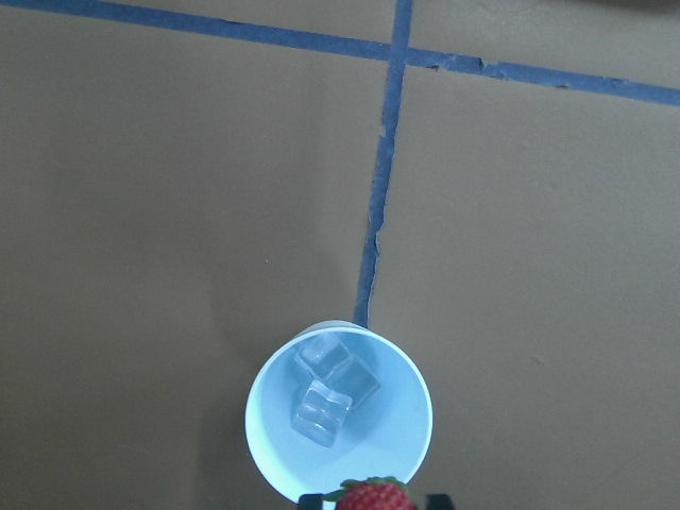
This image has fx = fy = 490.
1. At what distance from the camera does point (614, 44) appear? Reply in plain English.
It's roughly 28.6 centimetres from the lens.
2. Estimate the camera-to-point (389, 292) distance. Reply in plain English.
28.6 centimetres or so.
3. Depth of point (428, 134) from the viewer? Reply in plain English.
About 28.3 centimetres from the camera.
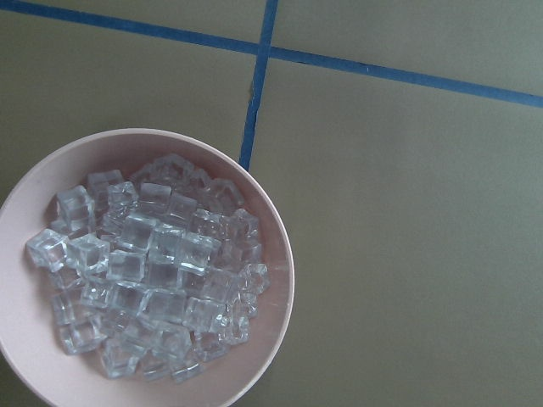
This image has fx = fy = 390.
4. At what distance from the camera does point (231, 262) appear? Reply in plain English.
It's roughly 31.5 centimetres from the lens.
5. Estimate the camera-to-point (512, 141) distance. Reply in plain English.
36.2 centimetres or so.
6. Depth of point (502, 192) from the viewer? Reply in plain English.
About 36.3 centimetres from the camera.
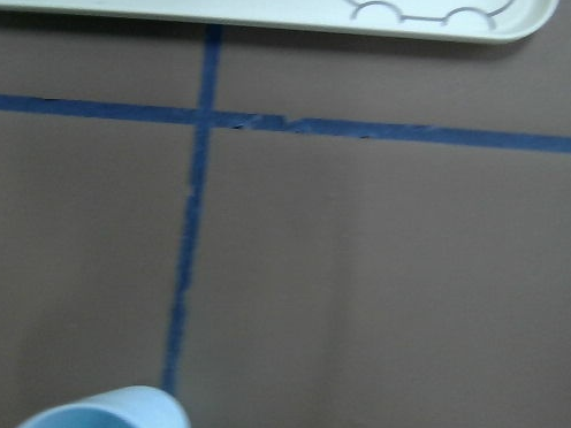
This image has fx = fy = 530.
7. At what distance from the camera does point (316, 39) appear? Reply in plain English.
It's roughly 31.9 centimetres from the lens.
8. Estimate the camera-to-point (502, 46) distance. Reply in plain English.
31.7 centimetres or so.
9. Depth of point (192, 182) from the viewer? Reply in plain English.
About 31.2 centimetres from the camera.
